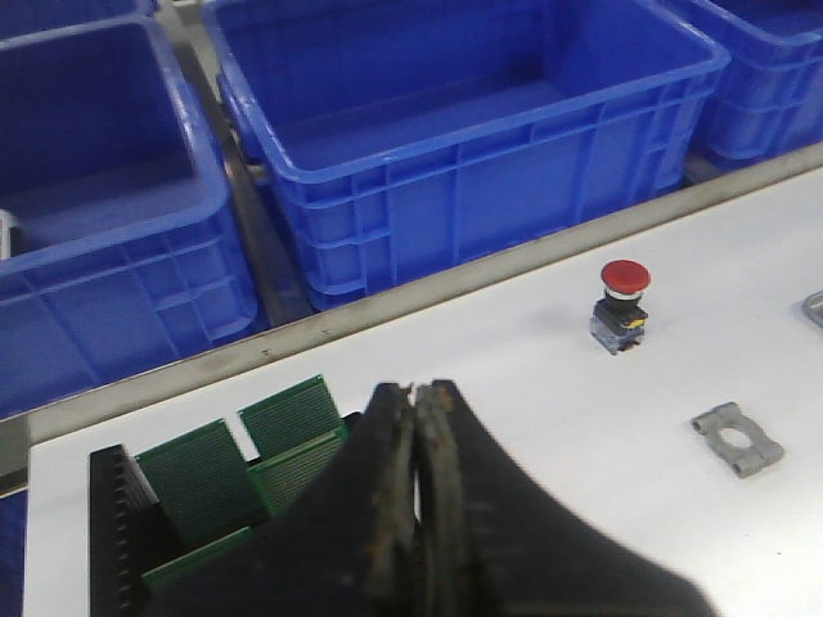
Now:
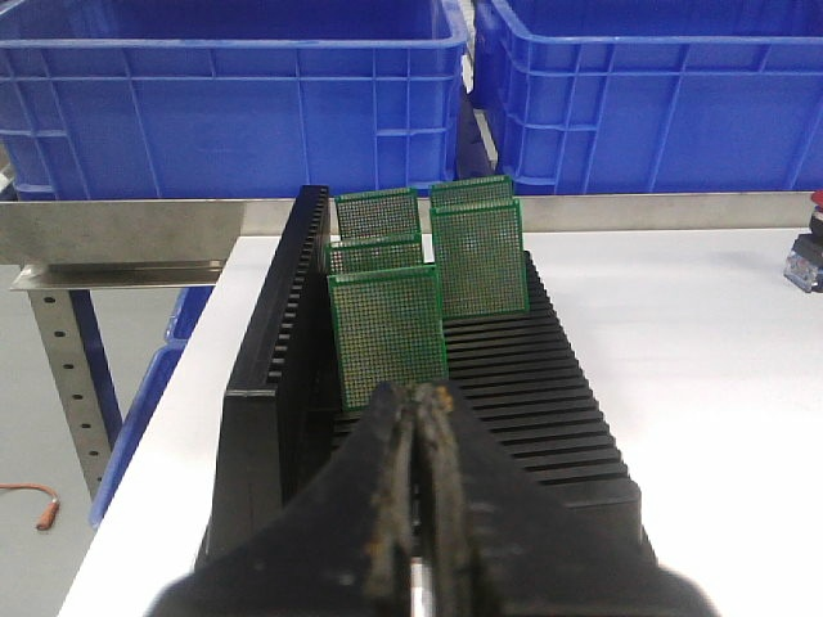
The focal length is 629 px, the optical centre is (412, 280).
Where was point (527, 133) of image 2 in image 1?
[321, 251]
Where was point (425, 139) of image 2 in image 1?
[212, 292]
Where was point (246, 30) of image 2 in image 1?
out of view
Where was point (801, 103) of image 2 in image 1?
[574, 153]
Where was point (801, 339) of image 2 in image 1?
[616, 426]
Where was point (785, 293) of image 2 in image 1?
[594, 359]
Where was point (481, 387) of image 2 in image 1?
out of view
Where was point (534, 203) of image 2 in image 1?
[349, 311]
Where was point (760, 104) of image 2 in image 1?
[537, 165]
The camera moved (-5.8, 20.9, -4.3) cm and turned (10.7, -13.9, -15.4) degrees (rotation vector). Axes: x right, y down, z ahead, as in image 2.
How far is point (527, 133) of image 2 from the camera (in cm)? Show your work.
Match in image 1: (321, 251)
Lens distortion: small
With the camera's turn undone = (321, 251) rotated by (-10.7, 13.9, 15.4) degrees = (468, 365)
Disparity in y = 365 - 133 = 232 px
Pixels from centre = 365 - 280 = 85 px
Depth = (focal length × move down - pixels from centre × move ahead) / disparity = (629 × 20.9 - 85 × (-4.3)) / 232 = (13146.1 - (-365.5)) / 232 = 13511.6 / 232 = 58.2 cm
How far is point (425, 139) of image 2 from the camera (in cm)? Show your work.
Match in image 1: (212, 292)
Lens distortion: small
With the camera's turn undone = (212, 292) rotated by (-10.7, 13.9, 15.4) degrees = (356, 375)
Disparity in y = 375 - 139 = 236 px
Pixels from centre = 375 - 280 = 95 px
Depth = (focal length × move down - pixels from centre × move ahead) / disparity = (629 × 20.9 - 95 × (-4.3)) / 236 = (13146.1 - (-408.5)) / 236 = 13554.6 / 236 = 57.4 cm
